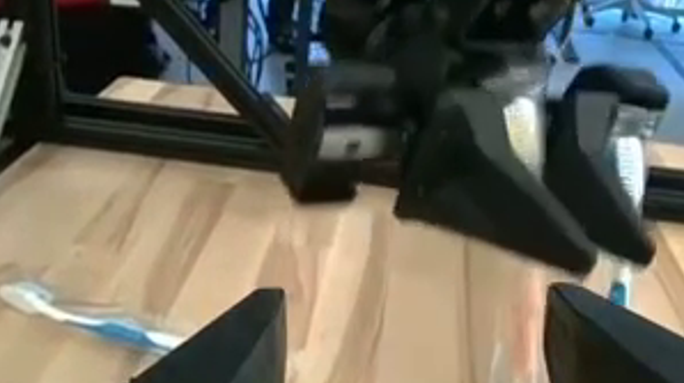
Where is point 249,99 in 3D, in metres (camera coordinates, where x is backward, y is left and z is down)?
(-0.626, 0.077, -0.076)

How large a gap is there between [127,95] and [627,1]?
416.8 cm

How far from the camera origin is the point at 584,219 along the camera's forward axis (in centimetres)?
29.2

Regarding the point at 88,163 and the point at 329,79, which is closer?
the point at 329,79

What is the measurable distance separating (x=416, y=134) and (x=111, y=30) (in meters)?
1.53

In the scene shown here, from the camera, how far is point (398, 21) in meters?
0.34

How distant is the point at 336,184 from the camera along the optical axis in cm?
29.6

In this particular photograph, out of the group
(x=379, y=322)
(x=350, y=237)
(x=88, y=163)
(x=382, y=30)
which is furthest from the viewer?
(x=88, y=163)

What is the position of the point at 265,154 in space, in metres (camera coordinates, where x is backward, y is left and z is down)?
(-0.644, 0.065, -0.031)

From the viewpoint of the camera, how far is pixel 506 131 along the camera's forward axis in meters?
0.28

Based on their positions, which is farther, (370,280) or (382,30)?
(370,280)

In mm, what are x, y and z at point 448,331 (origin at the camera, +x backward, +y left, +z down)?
(-463, -67, 87)

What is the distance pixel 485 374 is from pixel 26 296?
0.28 metres

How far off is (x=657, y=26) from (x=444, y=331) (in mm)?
4447

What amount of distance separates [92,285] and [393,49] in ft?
0.87

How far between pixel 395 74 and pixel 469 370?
0.21 meters

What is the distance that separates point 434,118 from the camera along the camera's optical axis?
0.28 m

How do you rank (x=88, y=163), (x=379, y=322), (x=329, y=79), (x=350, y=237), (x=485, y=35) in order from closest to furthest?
(x=329, y=79)
(x=485, y=35)
(x=379, y=322)
(x=350, y=237)
(x=88, y=163)

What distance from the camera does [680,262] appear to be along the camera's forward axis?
1.849 ft

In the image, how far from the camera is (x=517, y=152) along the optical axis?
295 millimetres

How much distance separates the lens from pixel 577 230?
0.26 meters

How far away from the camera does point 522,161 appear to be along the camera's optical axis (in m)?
0.27

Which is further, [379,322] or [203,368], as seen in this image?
[379,322]
